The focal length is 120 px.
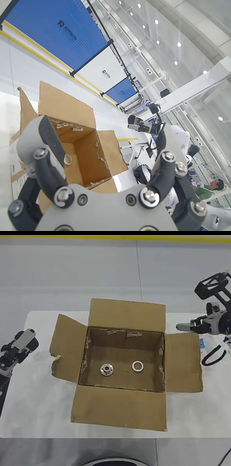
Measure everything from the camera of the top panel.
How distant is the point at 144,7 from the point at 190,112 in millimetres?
6555

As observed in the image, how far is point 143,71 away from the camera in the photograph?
256.57 inches

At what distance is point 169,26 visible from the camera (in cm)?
627.4

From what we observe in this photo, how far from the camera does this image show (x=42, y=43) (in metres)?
1.85

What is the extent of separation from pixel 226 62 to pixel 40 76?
6.97 m

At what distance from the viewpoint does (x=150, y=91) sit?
6587mm

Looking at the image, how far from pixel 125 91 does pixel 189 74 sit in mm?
4448

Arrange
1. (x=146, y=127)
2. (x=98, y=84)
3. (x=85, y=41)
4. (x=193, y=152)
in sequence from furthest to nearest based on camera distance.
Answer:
(x=98, y=84) → (x=193, y=152) → (x=85, y=41) → (x=146, y=127)

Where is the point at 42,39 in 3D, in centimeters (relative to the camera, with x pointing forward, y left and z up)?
(179.3, 121.1, 127.1)

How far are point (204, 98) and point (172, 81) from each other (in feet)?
7.20

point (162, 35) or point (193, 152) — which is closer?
point (193, 152)

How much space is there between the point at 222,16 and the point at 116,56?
6.07 metres

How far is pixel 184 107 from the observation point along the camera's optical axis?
702.1cm

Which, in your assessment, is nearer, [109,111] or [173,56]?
[109,111]

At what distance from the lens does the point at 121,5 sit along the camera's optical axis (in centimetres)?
674.6

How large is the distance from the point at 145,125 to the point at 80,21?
7.021 feet

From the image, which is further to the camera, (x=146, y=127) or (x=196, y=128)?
(x=196, y=128)

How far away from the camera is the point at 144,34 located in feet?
22.73

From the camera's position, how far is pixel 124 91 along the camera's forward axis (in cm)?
429.0

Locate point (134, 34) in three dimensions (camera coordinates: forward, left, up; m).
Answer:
(6.917, -1.134, 4.830)

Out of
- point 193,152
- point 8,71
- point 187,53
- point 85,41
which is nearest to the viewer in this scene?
point 8,71

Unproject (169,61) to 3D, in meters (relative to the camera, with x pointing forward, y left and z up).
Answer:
(6.819, -3.110, 3.120)

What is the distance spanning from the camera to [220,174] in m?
5.94
